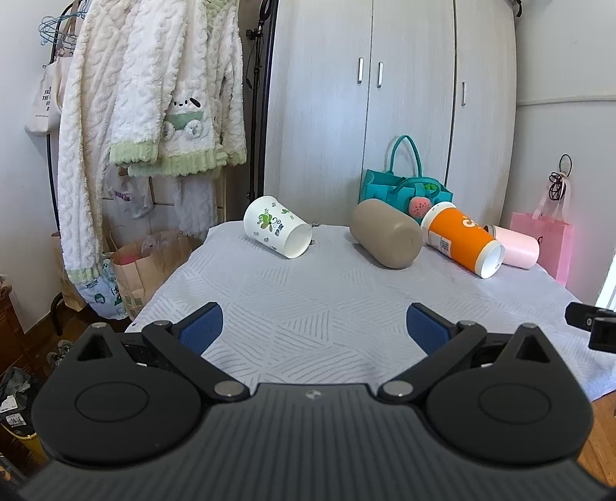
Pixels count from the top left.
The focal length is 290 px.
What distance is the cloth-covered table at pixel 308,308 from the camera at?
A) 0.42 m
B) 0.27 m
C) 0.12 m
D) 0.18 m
B
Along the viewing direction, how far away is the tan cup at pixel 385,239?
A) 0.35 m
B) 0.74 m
A
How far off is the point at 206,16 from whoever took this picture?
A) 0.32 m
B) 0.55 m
B
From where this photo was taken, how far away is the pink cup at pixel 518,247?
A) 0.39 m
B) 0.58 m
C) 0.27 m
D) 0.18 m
A
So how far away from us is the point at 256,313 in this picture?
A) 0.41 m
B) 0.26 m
B
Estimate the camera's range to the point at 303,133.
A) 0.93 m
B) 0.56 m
A
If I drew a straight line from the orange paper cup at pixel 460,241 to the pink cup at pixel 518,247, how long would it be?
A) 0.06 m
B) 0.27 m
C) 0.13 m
C
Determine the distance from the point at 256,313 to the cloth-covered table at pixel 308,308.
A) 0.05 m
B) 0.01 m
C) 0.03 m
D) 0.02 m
A
